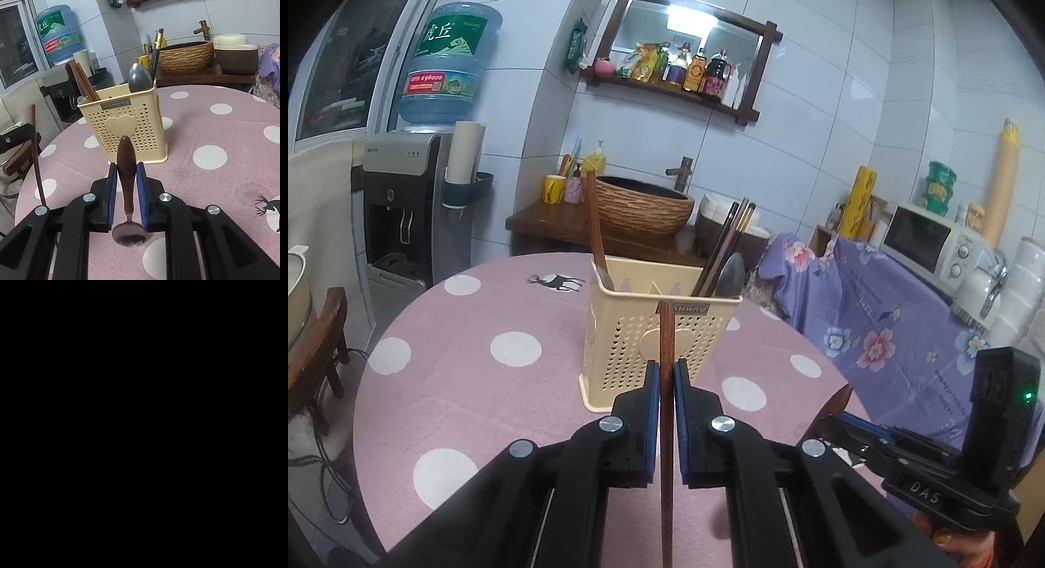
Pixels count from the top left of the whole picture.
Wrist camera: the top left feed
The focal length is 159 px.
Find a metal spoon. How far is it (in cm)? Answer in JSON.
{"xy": [126, 166], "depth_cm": 11.8}
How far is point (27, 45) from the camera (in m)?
0.943
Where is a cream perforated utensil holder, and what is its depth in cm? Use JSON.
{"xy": [126, 125], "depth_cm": 27.9}
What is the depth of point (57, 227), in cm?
6.1
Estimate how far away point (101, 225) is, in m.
0.063
